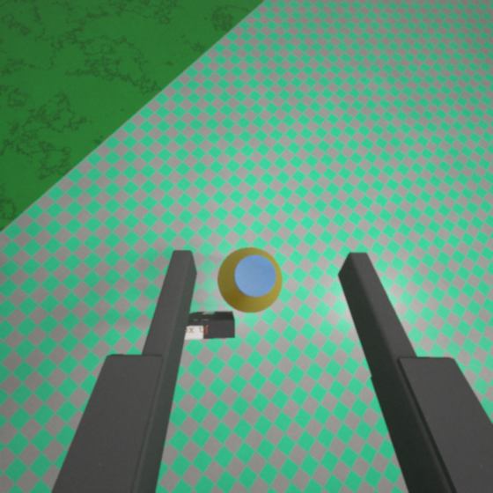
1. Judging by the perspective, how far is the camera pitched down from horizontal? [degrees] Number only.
77
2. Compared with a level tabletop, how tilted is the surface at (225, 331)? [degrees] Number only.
0
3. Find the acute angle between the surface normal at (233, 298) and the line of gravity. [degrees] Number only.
57
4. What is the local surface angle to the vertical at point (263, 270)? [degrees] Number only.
90
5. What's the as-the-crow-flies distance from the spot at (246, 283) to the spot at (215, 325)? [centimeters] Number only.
4.6
